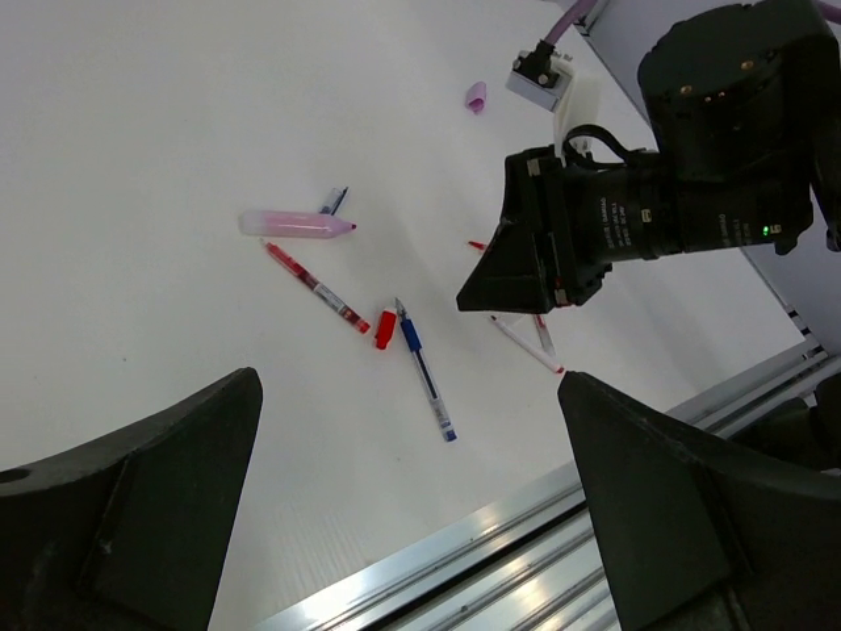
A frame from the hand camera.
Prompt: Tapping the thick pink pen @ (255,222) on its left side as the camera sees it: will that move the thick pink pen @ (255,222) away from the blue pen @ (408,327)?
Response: No

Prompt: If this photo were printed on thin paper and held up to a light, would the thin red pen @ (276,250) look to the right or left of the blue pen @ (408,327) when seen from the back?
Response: Right

